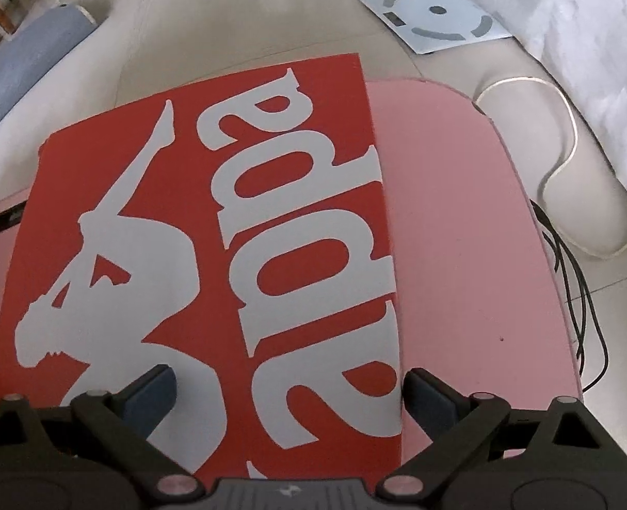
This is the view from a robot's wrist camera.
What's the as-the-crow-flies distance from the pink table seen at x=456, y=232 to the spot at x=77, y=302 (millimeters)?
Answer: Approximately 196 millimeters.
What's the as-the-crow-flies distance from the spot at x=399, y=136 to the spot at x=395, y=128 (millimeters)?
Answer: Approximately 7 millimeters.
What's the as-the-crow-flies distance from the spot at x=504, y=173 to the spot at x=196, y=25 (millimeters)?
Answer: Approximately 886 millimeters.
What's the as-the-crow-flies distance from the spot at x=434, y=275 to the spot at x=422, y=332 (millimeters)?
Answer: Approximately 30 millimeters.
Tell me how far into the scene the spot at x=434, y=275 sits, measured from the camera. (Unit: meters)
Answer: Approximately 0.188 meters.
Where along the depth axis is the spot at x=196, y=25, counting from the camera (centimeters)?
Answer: It's roughly 79.9 centimeters from the lens.
